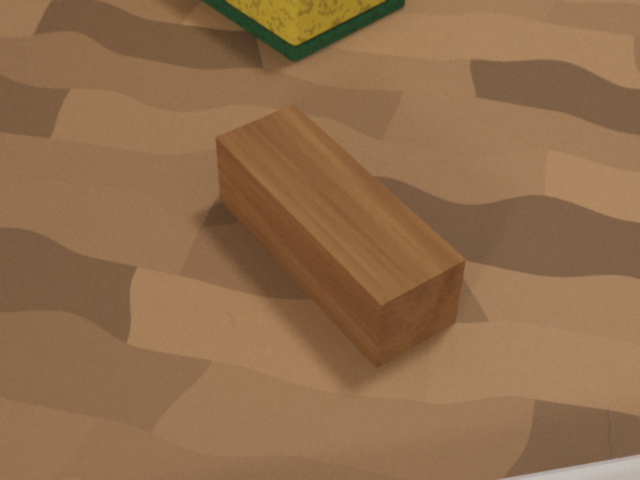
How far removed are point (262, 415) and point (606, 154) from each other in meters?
0.15

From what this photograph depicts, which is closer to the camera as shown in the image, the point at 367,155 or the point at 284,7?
the point at 367,155

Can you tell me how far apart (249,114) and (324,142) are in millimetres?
56

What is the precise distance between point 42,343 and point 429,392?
0.335 feet

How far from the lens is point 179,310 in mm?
280

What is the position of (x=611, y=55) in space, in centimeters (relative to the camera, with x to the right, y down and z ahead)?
(10.4, -6.6, 36.7)

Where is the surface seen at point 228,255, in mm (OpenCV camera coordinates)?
(-26, 4, 294)

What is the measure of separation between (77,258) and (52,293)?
14 millimetres

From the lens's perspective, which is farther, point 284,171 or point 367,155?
point 367,155

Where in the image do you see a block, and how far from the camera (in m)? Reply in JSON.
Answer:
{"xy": [339, 234], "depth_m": 0.266}

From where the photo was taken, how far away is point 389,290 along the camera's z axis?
252 millimetres

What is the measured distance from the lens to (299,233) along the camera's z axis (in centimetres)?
27.2

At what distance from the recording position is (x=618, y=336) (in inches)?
10.84

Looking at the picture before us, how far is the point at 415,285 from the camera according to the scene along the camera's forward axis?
0.25 m

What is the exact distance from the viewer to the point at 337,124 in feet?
1.11

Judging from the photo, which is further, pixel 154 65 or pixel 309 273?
pixel 154 65

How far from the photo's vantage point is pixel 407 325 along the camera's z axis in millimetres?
263

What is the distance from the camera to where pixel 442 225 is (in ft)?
1.00
